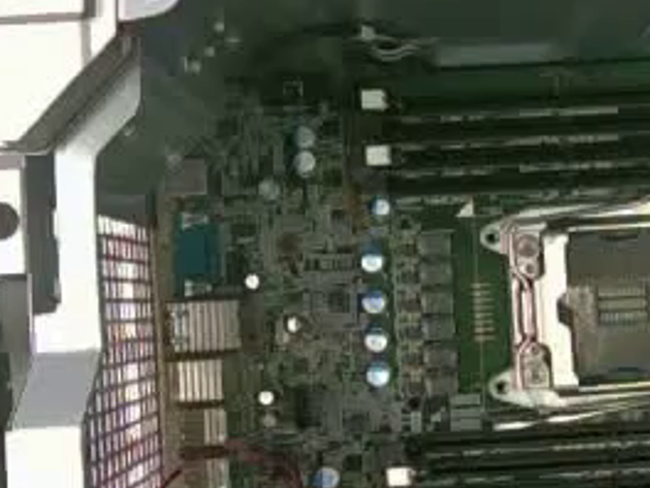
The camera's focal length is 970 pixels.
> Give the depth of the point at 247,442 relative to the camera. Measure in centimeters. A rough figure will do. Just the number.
36
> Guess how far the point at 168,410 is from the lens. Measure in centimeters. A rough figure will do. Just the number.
33
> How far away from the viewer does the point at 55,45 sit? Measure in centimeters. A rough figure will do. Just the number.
23
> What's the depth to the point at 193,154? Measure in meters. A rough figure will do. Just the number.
0.35
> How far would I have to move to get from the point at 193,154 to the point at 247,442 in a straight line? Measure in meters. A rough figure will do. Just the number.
0.11
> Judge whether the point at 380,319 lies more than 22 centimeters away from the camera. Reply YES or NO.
YES
